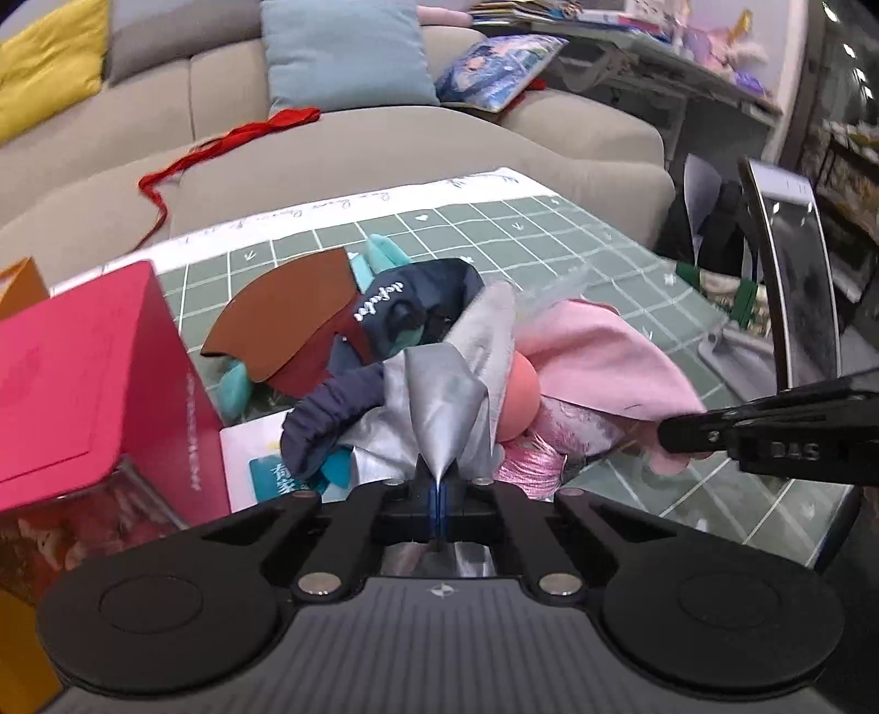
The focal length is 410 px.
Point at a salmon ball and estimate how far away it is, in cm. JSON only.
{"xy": [519, 396], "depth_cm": 19.8}
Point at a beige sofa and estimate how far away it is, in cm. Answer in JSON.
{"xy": [384, 143], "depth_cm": 62.4}
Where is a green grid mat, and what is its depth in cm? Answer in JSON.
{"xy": [549, 241], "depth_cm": 40.1}
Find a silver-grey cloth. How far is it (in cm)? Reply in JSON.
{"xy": [445, 400], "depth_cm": 13.9}
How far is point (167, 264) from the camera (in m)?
0.353
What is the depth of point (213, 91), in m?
0.768
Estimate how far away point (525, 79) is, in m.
0.810
